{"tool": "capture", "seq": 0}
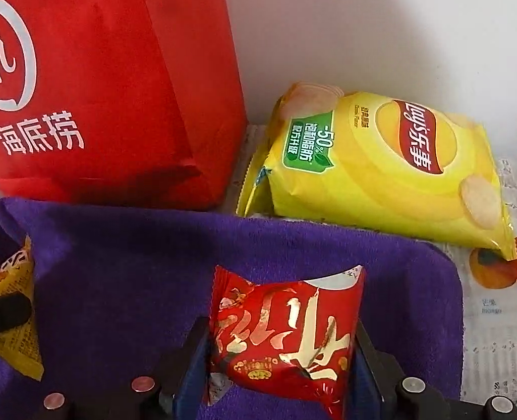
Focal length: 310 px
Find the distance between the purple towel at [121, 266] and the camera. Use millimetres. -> 184
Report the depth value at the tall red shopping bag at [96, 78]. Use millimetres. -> 120
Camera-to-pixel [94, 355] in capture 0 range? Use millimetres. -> 152
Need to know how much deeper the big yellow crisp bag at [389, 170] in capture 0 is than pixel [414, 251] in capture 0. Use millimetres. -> 27
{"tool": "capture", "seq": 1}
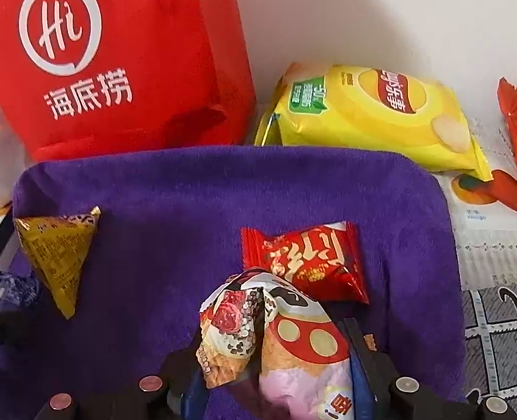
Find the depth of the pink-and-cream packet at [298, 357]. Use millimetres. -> 82
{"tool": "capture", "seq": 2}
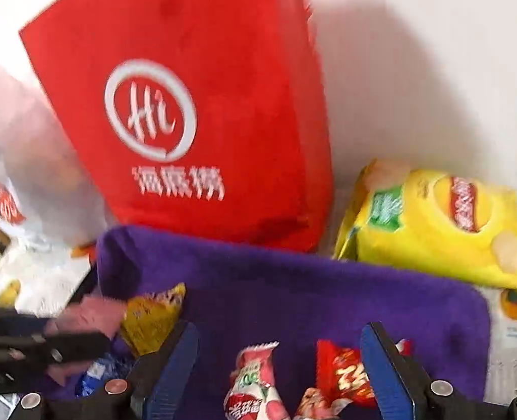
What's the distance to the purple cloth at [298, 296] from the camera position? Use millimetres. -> 238
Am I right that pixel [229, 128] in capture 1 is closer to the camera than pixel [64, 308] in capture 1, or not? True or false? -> false
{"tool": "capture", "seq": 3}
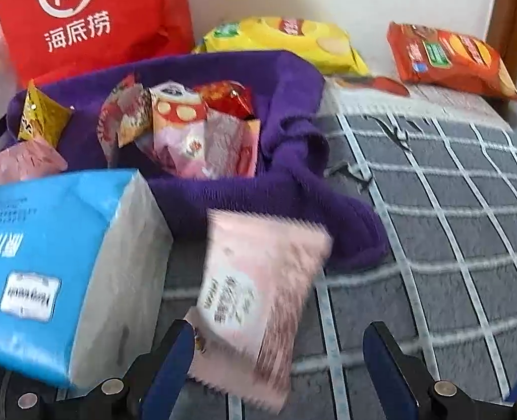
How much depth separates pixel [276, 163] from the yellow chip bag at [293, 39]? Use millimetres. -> 159
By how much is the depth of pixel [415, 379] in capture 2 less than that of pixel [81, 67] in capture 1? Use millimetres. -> 119
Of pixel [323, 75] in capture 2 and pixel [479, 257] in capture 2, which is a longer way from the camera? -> pixel [323, 75] in capture 2
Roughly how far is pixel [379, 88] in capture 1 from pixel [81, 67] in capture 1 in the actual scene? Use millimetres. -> 233
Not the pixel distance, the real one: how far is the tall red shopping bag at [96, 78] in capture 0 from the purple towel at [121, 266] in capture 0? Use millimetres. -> 116
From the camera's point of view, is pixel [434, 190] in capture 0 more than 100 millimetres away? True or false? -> true
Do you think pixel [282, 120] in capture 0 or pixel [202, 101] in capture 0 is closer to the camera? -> pixel [202, 101] in capture 0
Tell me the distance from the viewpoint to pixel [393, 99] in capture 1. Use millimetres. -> 222
